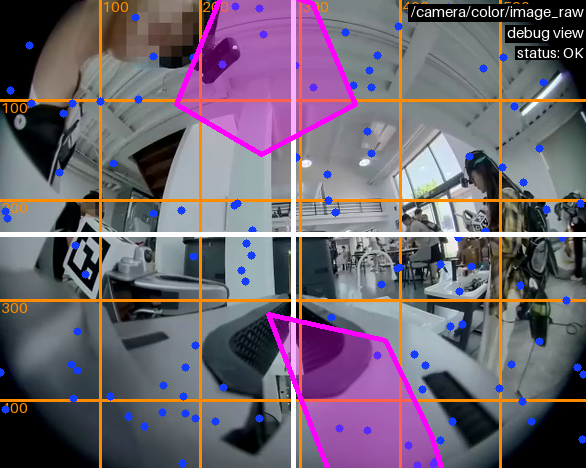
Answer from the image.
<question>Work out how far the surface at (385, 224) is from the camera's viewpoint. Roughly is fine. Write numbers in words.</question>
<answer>Five hundred eighty-eight centimetres</answer>
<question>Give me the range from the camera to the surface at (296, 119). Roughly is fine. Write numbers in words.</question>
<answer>Four hundred twenty centimetres</answer>
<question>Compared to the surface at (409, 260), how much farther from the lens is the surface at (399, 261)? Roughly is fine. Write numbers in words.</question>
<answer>One hundred one centimetres</answer>
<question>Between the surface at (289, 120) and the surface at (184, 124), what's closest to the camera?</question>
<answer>The surface at (184, 124)</answer>
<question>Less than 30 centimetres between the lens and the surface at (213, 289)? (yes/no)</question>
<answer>Yes</answer>
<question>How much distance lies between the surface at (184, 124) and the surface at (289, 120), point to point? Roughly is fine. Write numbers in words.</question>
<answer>Four hundred thirty-one centimetres</answer>
